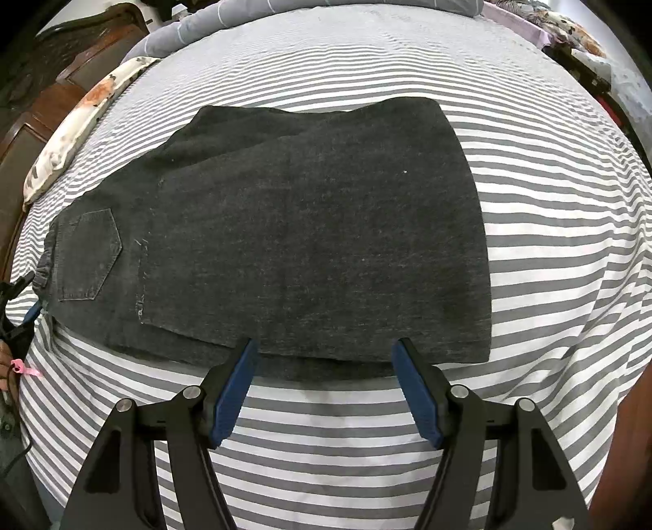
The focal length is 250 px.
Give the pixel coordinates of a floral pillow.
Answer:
(77,122)

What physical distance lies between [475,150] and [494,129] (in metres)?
0.05

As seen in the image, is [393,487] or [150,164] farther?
[150,164]

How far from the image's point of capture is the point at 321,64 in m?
0.24

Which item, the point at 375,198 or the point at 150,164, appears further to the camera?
the point at 150,164

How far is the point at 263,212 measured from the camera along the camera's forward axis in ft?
0.54

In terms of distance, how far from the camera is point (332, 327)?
141mm

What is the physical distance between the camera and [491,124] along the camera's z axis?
0.17m

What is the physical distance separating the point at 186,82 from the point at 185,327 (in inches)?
17.52

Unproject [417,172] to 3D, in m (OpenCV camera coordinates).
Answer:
(0.065, -0.072, 0.156)

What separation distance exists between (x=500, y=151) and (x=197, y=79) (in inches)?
18.30

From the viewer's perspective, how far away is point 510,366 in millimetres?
118

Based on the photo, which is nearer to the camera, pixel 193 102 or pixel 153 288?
pixel 153 288

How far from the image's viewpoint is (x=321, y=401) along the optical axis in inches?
5.43

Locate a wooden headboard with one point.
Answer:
(53,77)

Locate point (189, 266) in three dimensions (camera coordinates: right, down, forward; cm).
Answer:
(-9.5, -0.7, 15.9)

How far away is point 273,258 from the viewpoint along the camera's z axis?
0.15 metres

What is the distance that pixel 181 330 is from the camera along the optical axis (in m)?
0.15

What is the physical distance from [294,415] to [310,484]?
0.05 m
